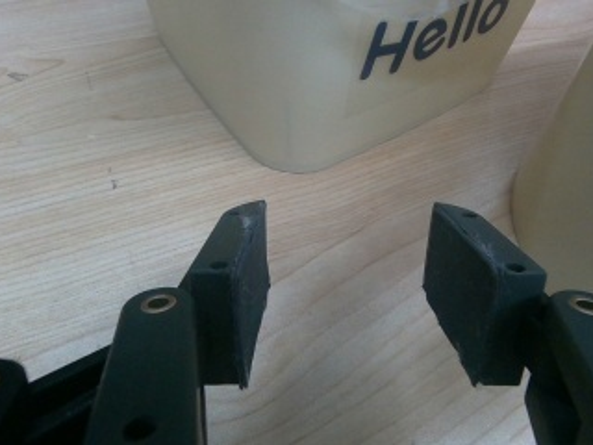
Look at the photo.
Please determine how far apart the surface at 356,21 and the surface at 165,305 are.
9 centimetres
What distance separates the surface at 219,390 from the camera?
12 centimetres
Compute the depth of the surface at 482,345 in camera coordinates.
8 centimetres
